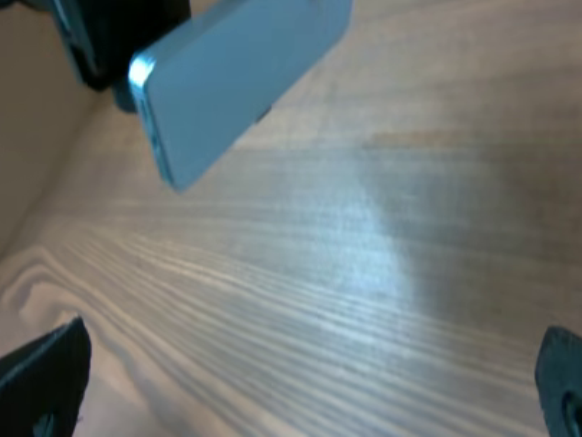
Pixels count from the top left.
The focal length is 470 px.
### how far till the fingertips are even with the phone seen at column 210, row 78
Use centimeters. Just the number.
10.1

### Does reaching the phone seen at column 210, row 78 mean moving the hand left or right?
left

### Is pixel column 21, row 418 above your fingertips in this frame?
no

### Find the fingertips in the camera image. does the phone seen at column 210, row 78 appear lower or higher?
higher

